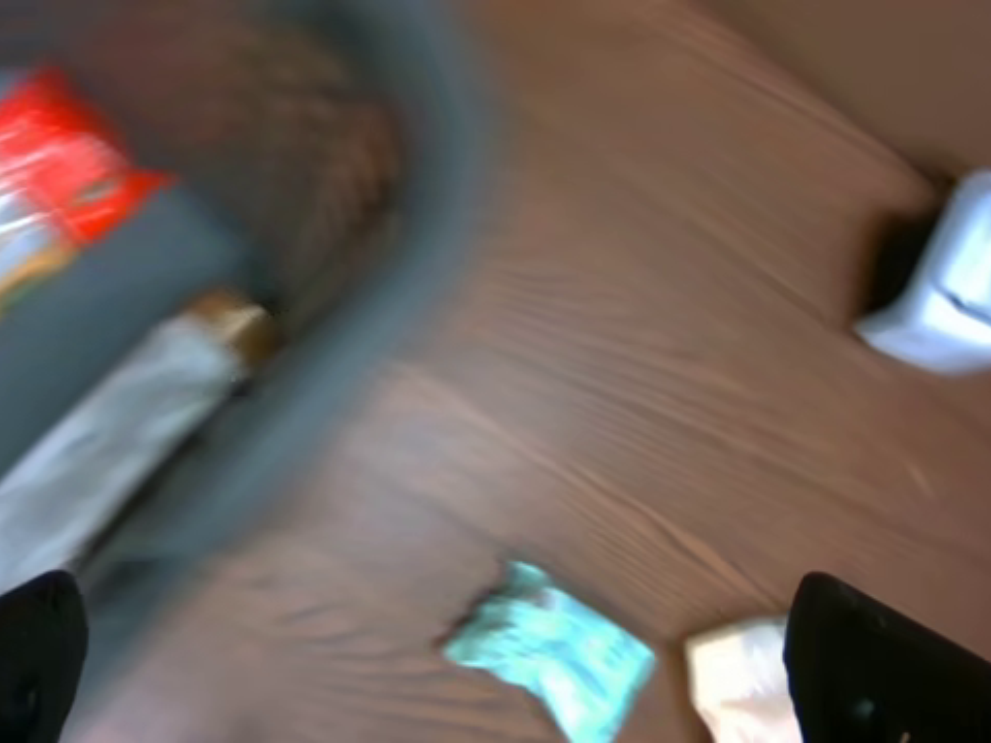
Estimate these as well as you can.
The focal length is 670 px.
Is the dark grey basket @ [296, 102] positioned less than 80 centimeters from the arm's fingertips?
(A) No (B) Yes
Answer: B
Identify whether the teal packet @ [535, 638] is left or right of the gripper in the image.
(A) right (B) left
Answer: A
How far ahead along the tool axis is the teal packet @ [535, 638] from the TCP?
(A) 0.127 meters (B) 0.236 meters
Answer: B
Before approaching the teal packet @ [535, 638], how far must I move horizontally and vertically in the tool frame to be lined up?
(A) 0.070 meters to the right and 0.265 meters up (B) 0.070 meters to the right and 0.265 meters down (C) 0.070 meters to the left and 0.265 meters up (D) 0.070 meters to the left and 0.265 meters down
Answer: B
